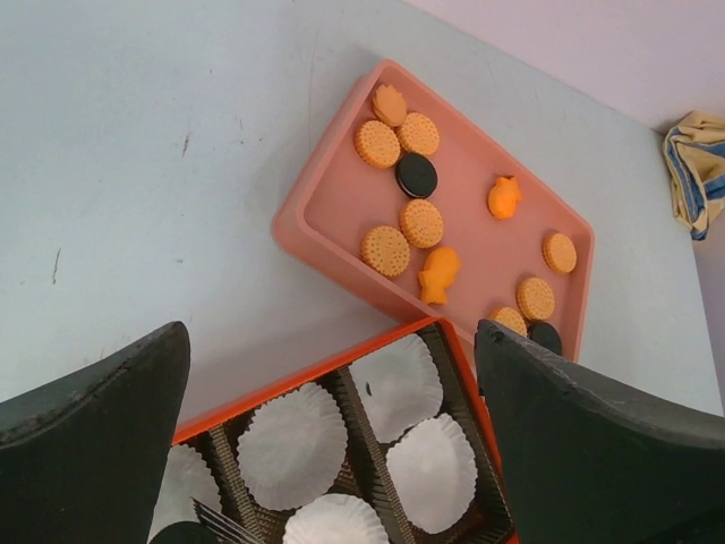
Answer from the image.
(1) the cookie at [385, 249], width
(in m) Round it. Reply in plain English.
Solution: The width across the cookie at [385, 249] works out to 0.05 meters.
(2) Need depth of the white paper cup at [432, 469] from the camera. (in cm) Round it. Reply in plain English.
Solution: From where the picture was taken, the white paper cup at [432, 469] is about 43 centimeters away.
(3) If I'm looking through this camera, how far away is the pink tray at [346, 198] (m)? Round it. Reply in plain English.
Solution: From the viewpoint of this photo, the pink tray at [346, 198] is 0.45 meters away.
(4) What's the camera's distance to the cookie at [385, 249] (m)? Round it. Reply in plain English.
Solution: Measured from the camera, the cookie at [385, 249] is 0.44 meters away.
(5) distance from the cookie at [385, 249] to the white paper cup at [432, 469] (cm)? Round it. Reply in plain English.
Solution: The distance of the cookie at [385, 249] from the white paper cup at [432, 469] is about 20 centimeters.
